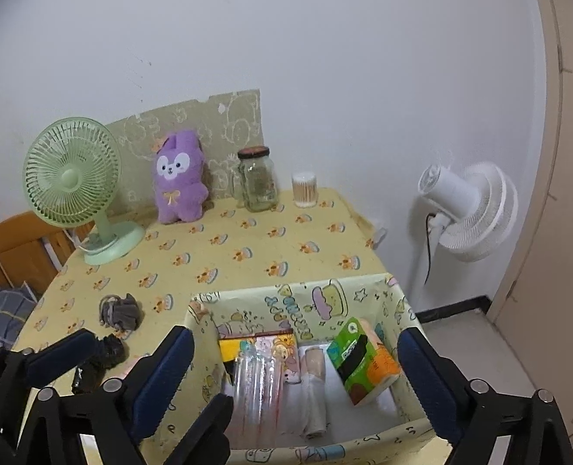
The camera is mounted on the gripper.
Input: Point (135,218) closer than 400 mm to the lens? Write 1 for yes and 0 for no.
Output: 0
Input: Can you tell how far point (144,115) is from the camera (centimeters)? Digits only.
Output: 57.6
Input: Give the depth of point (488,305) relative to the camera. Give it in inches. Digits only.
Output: 42.0
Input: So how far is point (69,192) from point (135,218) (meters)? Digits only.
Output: 0.298
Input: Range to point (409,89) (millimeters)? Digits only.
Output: 604
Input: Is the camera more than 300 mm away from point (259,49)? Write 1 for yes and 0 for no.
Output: 1
